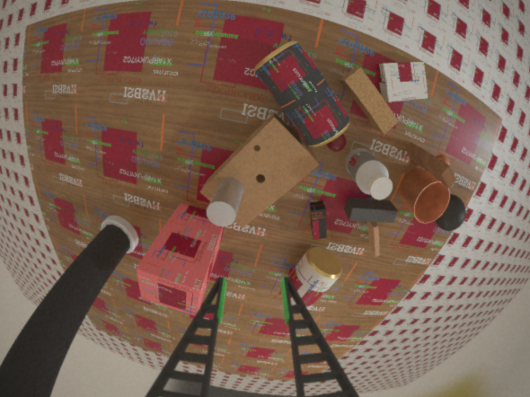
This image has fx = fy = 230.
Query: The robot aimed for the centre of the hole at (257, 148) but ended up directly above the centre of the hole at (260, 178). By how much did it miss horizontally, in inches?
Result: 1.6
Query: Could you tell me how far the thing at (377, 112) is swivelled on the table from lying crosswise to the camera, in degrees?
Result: 47
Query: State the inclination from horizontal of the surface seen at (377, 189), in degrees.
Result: 0
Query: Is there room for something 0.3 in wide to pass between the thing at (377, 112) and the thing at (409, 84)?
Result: no
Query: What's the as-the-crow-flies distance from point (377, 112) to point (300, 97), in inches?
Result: 4.6
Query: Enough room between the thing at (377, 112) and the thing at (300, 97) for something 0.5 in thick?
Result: yes
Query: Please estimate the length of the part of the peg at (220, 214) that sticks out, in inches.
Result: 2.6
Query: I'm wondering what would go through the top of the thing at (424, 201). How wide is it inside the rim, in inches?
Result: 2.8
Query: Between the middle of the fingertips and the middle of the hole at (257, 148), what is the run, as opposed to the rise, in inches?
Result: 0.7
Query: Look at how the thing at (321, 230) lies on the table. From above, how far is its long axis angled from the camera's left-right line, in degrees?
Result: 80
